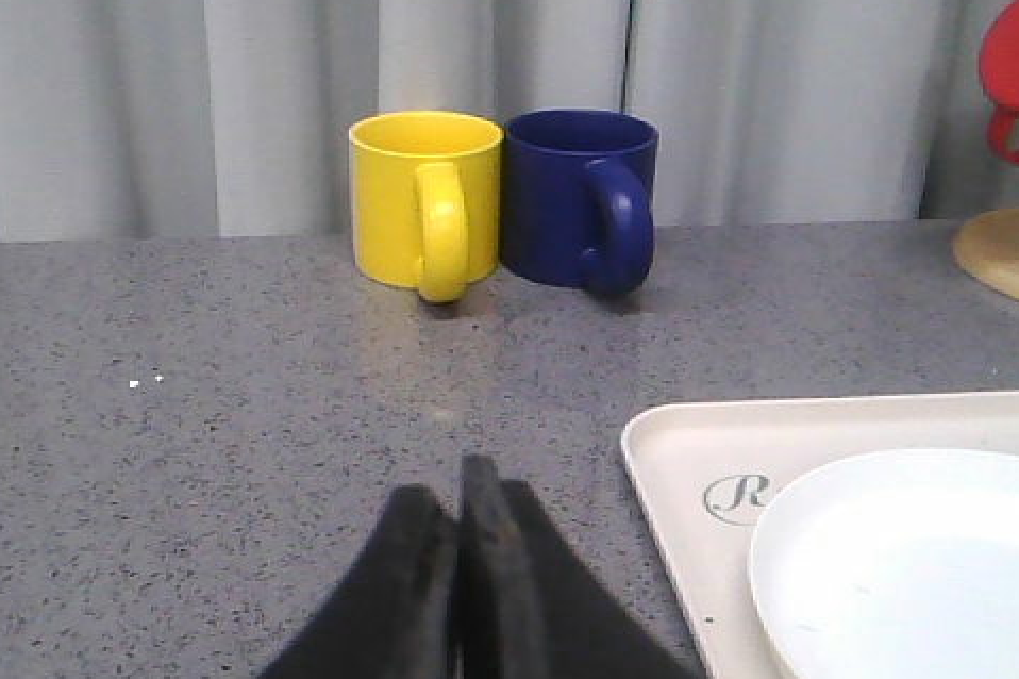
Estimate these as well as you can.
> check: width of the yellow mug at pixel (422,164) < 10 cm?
yes
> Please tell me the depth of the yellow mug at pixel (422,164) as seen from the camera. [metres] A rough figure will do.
roughly 0.57 m
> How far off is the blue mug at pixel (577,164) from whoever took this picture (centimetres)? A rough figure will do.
roughly 57 cm
